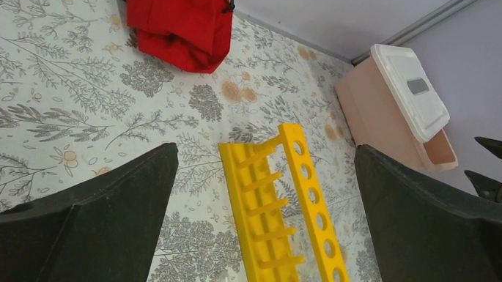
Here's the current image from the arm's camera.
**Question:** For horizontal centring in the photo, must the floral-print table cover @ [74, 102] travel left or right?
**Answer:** right

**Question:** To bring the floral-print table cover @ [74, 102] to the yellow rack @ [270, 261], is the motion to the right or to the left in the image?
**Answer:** right

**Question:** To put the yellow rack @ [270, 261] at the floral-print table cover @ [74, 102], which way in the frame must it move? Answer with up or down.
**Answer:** up

